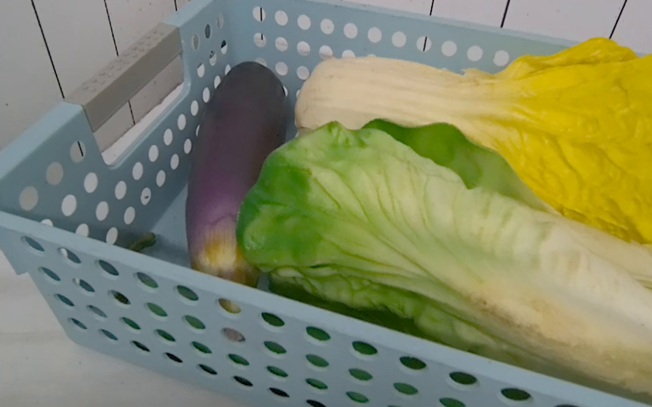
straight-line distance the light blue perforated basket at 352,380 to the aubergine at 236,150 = 113 millimetres.
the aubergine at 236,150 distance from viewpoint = 226 millimetres.
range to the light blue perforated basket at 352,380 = 158 millimetres.
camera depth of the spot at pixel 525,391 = 136 millimetres.
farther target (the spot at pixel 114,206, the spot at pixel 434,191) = The spot at pixel 114,206.
